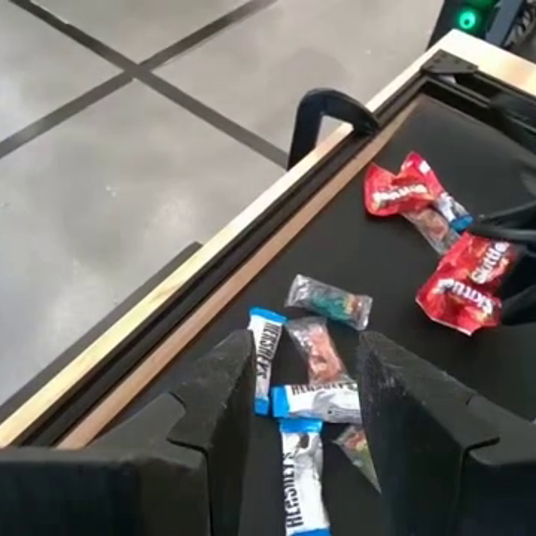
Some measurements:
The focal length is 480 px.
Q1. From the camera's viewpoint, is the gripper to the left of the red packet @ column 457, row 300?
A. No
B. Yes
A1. B.

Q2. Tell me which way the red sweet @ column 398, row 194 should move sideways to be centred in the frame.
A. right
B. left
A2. B.

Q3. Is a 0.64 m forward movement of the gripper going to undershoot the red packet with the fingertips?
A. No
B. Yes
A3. A.

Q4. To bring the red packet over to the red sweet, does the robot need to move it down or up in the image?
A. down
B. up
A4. B.

